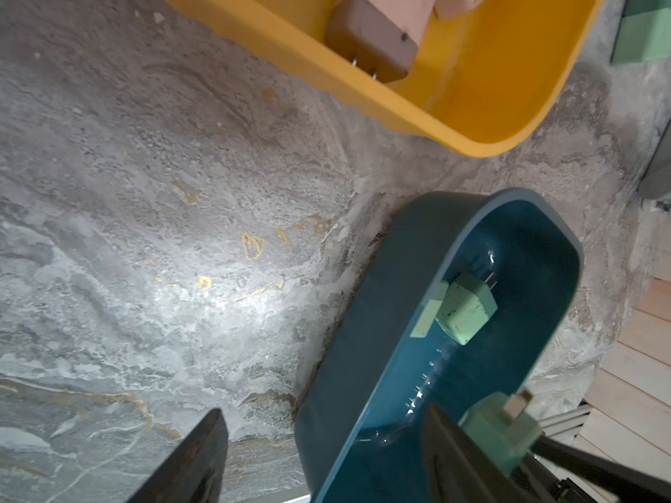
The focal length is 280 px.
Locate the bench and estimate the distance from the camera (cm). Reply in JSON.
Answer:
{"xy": [103, 218], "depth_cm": 12.5}

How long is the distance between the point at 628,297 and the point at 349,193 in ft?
1.896

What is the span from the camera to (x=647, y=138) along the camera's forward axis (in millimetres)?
329

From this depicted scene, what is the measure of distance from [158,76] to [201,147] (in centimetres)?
3.0

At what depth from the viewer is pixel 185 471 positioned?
0.065 meters

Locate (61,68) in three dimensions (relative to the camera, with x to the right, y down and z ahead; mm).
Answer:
(-105, -66, 105)

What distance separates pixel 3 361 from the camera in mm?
124

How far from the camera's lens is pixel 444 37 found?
0.170m

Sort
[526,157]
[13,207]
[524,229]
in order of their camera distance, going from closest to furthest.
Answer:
[13,207] < [524,229] < [526,157]

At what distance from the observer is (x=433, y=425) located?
0.086 metres

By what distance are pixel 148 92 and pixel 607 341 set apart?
0.722 metres

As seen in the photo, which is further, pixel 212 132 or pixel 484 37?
pixel 484 37

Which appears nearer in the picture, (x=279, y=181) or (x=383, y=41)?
(x=383, y=41)

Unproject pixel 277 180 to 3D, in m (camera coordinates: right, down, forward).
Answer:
(-0.032, -0.037, 0.156)

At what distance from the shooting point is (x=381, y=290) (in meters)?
0.176

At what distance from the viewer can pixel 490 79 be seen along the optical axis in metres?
0.164

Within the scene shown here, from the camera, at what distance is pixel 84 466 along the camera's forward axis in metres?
0.157

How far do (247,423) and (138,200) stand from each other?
16.0 cm
